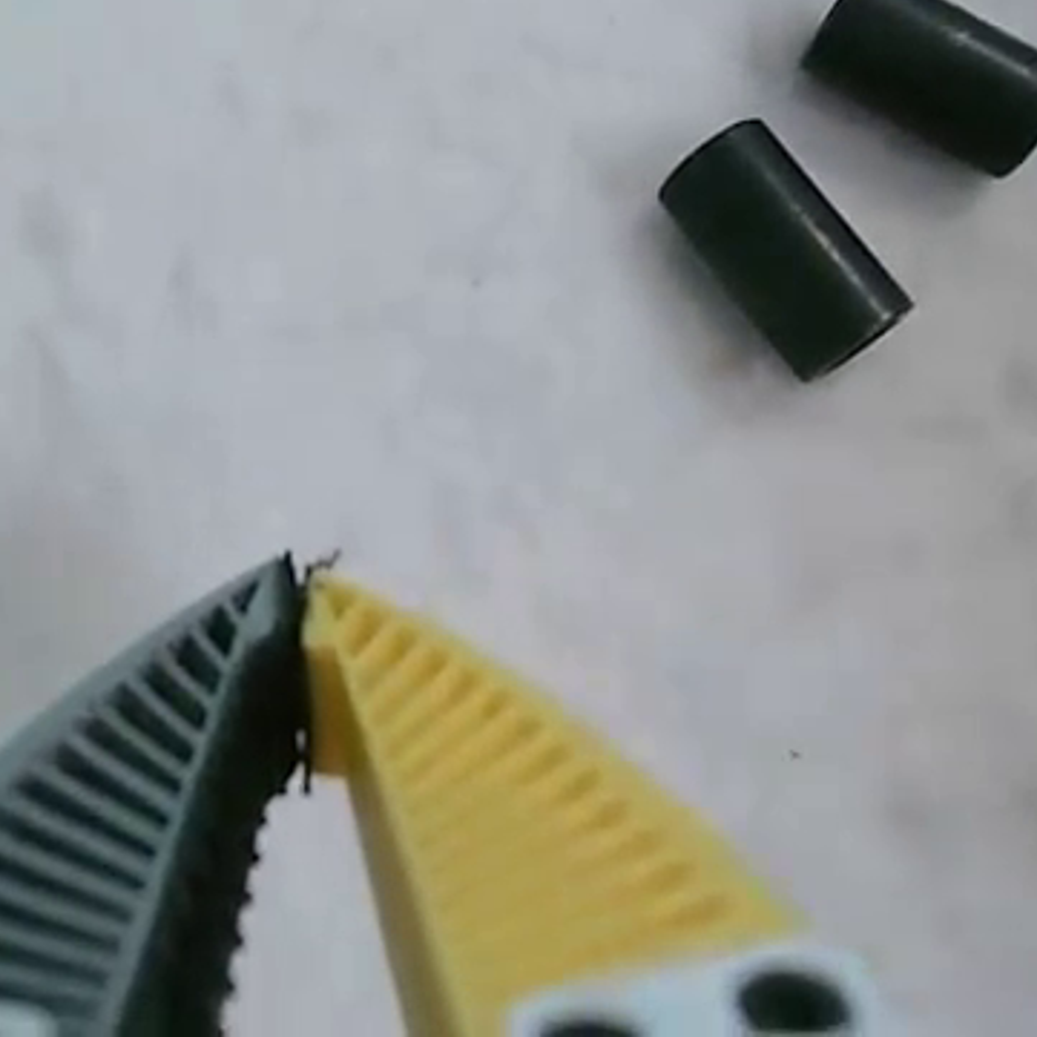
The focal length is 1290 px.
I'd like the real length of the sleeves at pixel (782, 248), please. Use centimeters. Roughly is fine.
That's around 4 cm.
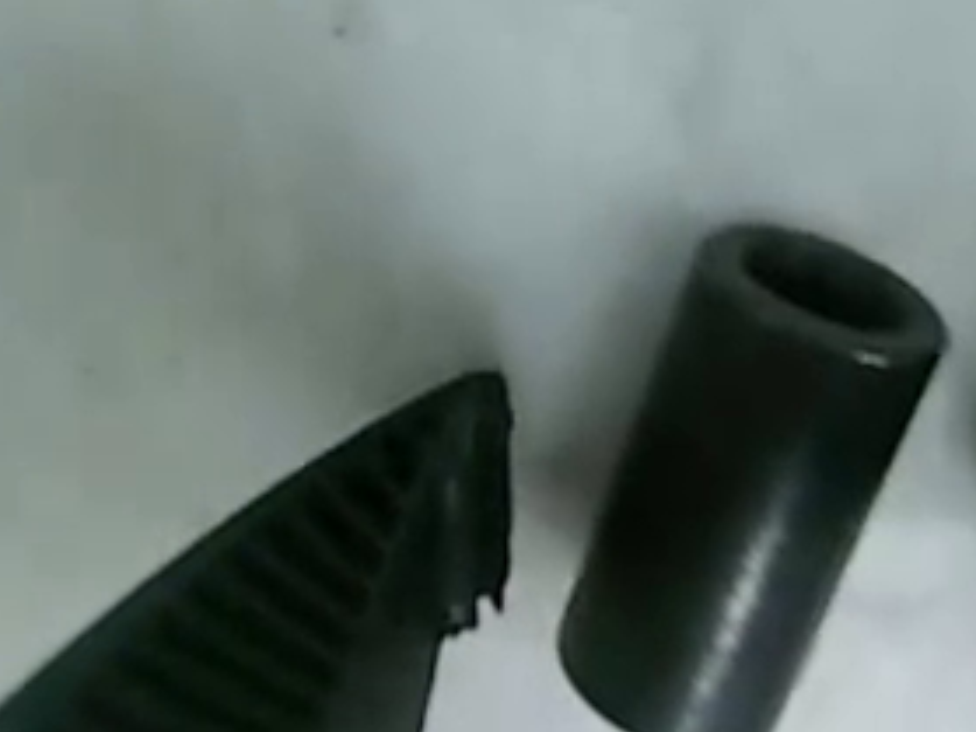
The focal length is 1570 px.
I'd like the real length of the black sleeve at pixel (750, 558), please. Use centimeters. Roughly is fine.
That's around 4 cm.
